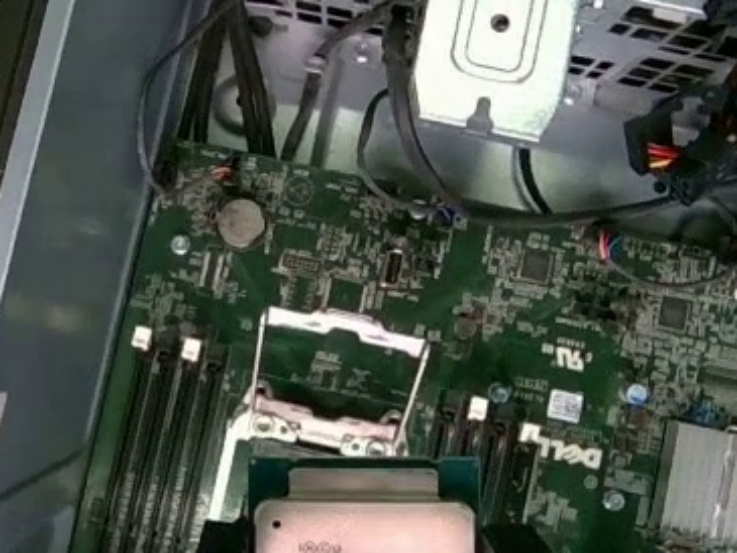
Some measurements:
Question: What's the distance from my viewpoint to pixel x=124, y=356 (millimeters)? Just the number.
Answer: 327

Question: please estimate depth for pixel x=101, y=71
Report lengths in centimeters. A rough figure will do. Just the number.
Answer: 24

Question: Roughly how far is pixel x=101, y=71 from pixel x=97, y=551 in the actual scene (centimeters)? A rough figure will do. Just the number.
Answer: 20

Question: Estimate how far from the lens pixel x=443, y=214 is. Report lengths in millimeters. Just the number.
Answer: 327

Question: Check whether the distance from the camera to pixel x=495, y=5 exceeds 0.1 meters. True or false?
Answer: true

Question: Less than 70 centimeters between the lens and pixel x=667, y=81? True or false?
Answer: true

